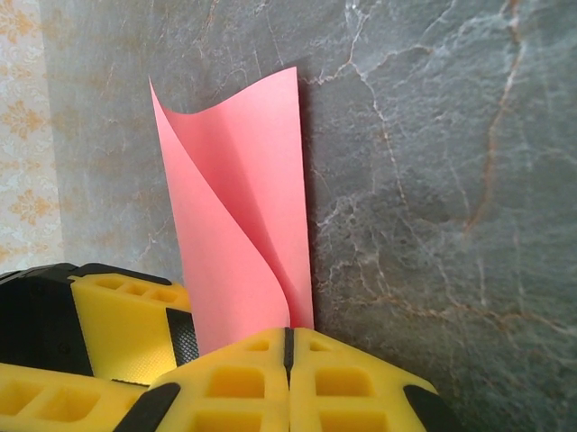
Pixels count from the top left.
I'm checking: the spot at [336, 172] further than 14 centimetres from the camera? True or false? False
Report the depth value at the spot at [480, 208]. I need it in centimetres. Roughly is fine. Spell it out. Six centimetres
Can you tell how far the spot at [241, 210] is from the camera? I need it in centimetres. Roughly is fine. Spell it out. Eleven centimetres
